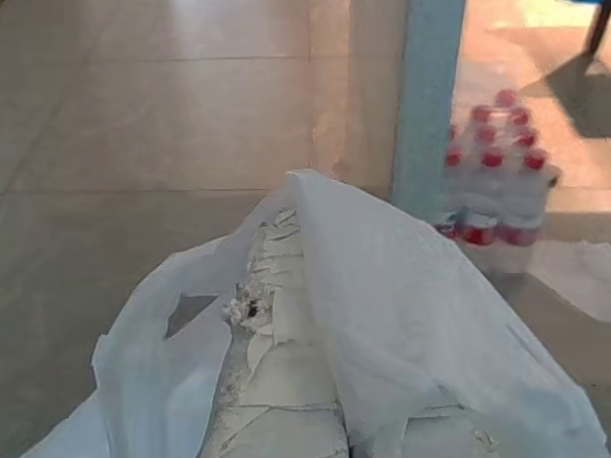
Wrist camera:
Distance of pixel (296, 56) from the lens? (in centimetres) 177 centimetres.
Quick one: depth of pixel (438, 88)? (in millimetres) 503 millimetres.
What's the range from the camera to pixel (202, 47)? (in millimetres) 1826 millimetres.
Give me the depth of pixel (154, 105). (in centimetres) 156 centimetres.
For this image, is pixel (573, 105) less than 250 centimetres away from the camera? Yes.
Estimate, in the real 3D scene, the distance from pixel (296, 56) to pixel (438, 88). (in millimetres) 1321 millimetres.
